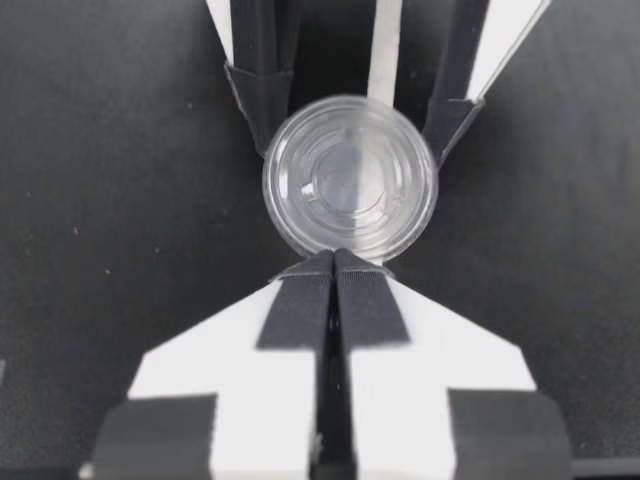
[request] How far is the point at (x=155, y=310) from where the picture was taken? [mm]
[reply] I'd say 181 mm.
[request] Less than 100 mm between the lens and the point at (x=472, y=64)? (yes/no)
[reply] no
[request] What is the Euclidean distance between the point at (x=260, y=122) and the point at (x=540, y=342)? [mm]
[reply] Close to 101 mm.
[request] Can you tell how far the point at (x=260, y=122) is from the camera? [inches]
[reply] Around 7 in.
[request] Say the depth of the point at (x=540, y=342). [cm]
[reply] The camera is 18 cm from the point at (x=540, y=342).
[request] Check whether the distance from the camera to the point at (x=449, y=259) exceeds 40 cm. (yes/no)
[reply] no
